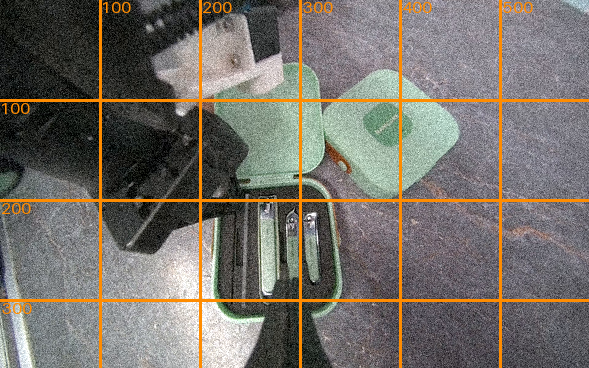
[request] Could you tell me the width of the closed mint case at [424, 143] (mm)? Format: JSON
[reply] {"value_mm": 108}
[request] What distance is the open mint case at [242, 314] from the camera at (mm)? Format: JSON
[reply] {"value_mm": 167}
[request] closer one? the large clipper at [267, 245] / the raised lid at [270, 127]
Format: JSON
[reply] {"value": "large clipper"}
